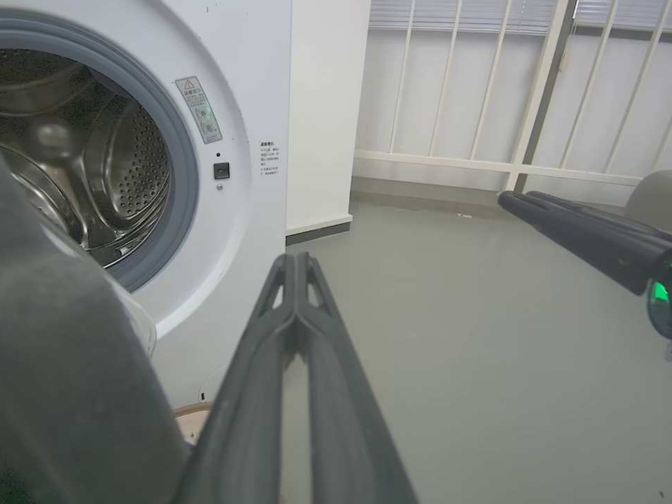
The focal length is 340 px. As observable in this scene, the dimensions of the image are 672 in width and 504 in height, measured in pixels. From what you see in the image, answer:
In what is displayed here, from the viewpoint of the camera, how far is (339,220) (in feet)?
4.77

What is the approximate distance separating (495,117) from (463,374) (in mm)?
1509

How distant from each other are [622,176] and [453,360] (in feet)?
5.44

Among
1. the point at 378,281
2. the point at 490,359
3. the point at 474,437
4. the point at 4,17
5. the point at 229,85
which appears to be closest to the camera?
the point at 4,17

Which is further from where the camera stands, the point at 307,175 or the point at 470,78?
the point at 470,78

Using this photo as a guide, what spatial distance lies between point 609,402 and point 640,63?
5.405ft

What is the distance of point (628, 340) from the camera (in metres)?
1.00

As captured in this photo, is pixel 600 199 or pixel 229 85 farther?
pixel 600 199

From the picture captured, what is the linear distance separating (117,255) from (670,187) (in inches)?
70.19

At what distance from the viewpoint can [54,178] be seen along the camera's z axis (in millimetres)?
624

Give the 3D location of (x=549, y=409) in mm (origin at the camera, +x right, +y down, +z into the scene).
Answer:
(447, 331, 765)

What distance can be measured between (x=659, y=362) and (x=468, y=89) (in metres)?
1.42

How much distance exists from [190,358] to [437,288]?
0.82 metres

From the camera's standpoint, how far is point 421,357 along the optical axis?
2.846 ft

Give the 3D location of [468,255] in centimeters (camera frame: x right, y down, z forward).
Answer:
(50.2, 1.5, 137.5)

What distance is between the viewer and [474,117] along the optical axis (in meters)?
1.86

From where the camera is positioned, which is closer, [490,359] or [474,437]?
[474,437]

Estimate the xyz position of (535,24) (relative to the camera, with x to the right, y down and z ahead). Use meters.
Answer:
(0.922, -1.059, 1.622)

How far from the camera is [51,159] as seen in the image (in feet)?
2.00

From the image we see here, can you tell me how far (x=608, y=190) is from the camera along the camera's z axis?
6.161 ft

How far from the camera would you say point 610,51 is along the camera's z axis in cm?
161.6

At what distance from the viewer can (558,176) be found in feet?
6.31

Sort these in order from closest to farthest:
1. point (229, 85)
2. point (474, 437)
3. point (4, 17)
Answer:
point (4, 17) < point (229, 85) < point (474, 437)
